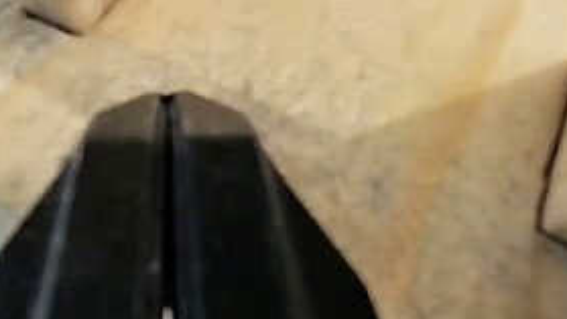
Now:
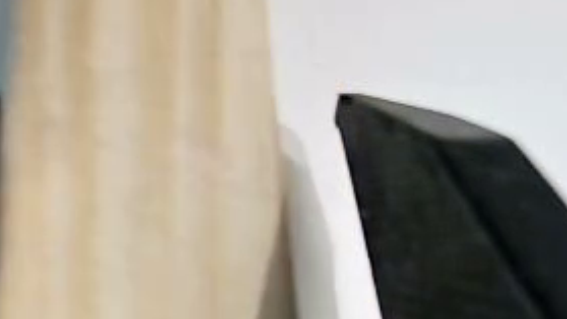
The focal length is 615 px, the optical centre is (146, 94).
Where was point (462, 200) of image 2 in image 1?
on the gripper
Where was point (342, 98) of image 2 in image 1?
out of view
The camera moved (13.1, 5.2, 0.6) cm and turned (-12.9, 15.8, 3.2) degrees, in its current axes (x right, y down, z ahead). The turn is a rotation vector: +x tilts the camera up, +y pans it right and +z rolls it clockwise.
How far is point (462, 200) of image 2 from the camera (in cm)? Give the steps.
In image 1: it moves with the camera, so can't triangulate
Depth ≈ 6.6 cm
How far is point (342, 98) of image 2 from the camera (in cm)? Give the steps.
In image 1: out of view, so can't triangulate
Depth ≈ 10.1 cm
